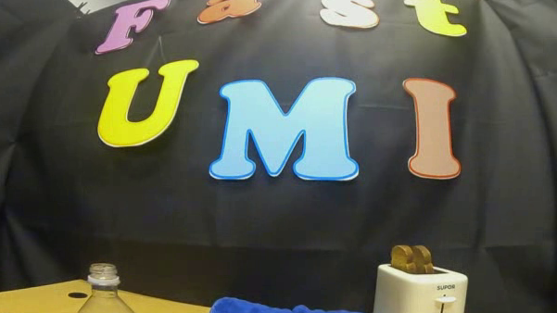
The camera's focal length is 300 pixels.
Is the point at [147, 128] in excess of 100 centimeters from the lens? True or false? false
I'm trying to tell which is farther from the camera, the point at [144, 19] or the point at [218, 227]. the point at [144, 19]
The point at [217, 227] vs the point at [119, 105], which is nearer the lens? the point at [217, 227]
Please determine how far apart the point at [119, 105] and the point at [132, 216] are. Measure in cm. 35.4 centimeters
Depth to the point at [374, 120], please. Measure in cm. 69.4 centimeters
Estimate depth: the point at [132, 216]. Measure in cm. 66.5 centimeters
